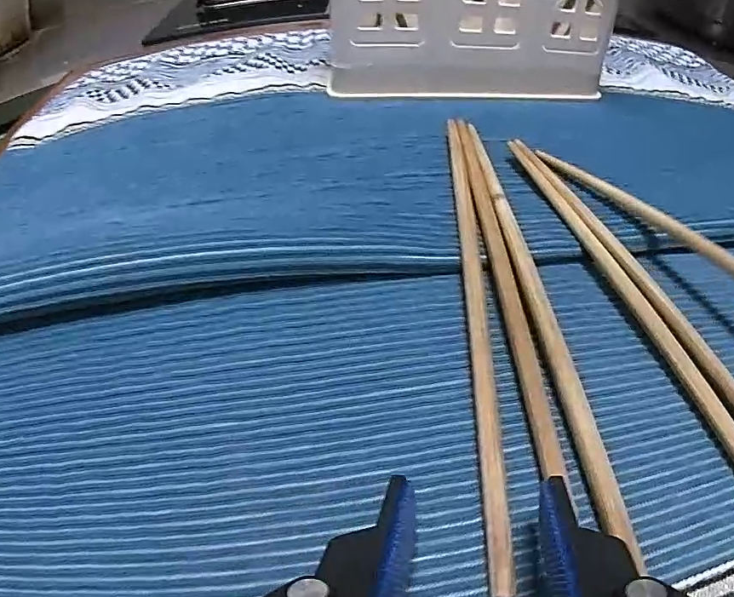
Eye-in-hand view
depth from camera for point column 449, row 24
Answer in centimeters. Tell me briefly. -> 29.0 cm or so.
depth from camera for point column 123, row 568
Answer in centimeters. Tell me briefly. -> 12.4 cm or so.
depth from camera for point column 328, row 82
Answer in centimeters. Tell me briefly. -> 32.6 cm or so.
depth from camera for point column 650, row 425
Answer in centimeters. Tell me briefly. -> 14.9 cm or so.
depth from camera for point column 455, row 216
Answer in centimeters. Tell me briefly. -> 22.1 cm or so.
